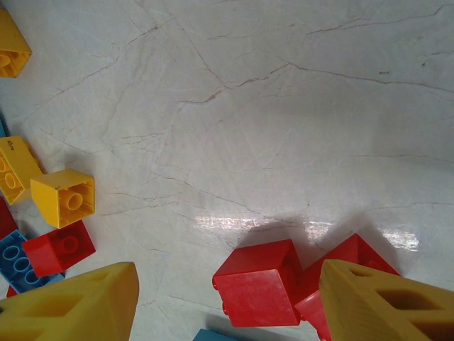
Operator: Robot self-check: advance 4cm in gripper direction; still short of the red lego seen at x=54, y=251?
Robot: Yes.
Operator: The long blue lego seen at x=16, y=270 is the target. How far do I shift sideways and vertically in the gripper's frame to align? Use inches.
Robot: Left by 7.4in, down by 4.6in.
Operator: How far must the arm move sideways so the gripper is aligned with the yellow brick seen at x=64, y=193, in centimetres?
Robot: Left by 11.5cm.
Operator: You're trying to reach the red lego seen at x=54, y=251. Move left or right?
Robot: Left.
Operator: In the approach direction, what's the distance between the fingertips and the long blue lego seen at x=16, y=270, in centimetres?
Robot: About 11.5cm.
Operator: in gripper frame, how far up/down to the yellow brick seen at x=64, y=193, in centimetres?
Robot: Down by 2.8cm.
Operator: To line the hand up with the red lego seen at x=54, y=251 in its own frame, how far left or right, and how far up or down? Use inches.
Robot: Left by 5.1in, down by 2.9in.
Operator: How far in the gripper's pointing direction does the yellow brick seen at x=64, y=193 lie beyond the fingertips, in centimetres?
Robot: About 10.1cm.
